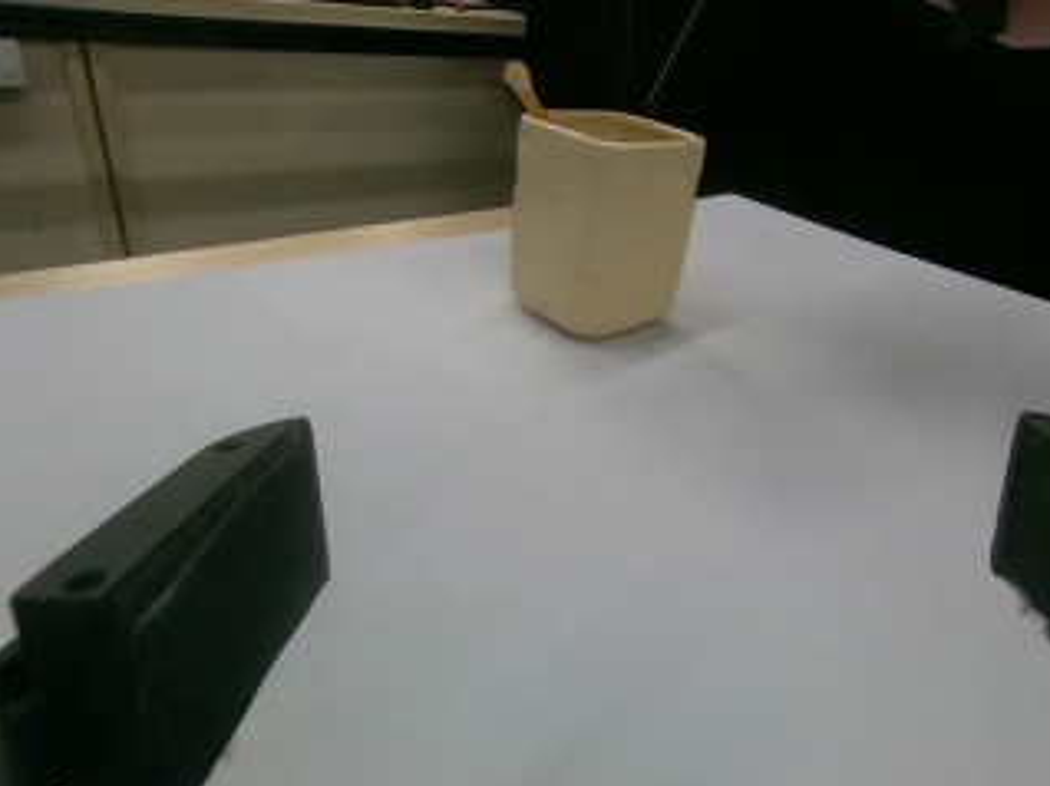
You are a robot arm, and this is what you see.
How far should the jaws open to grab the cream square cup near column 609, row 166? Tell me briefly.
Answer:
Somewhere near 3.8 inches.
